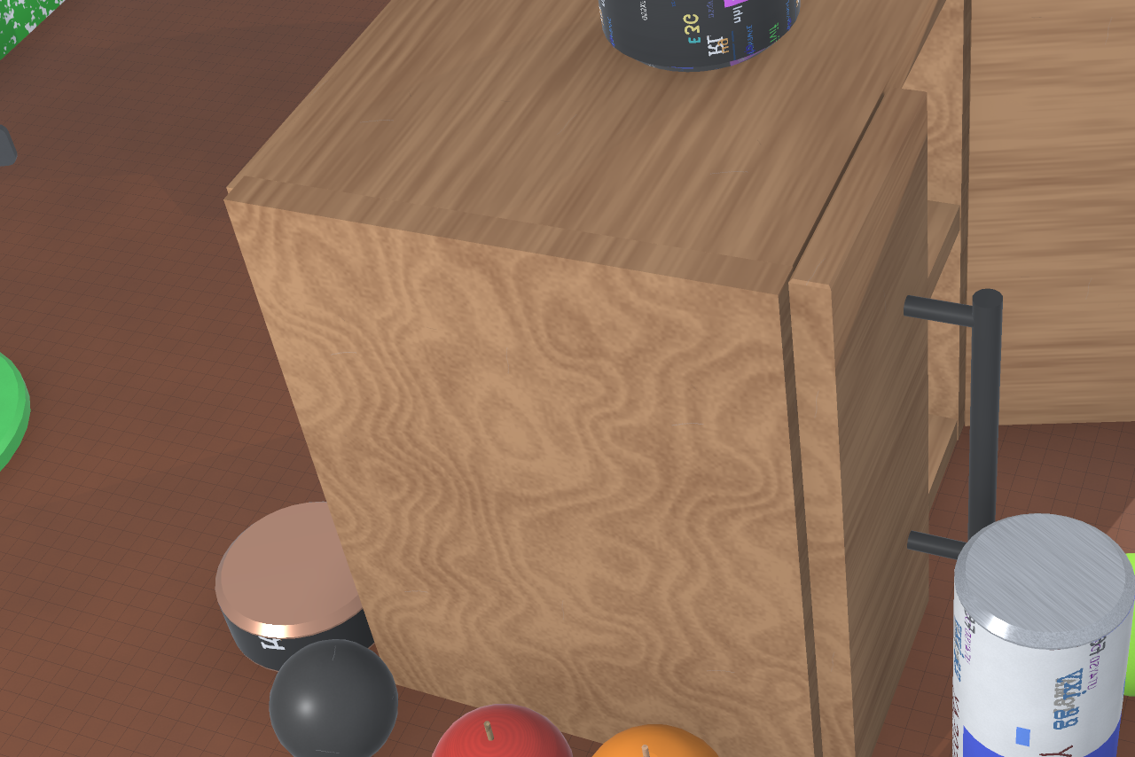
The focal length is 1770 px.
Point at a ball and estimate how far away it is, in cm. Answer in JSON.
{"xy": [333, 701], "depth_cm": 75.4}
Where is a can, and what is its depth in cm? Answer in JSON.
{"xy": [1040, 639], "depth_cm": 64.2}
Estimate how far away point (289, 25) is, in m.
1.275
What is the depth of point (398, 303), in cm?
63.1
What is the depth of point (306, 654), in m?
0.770
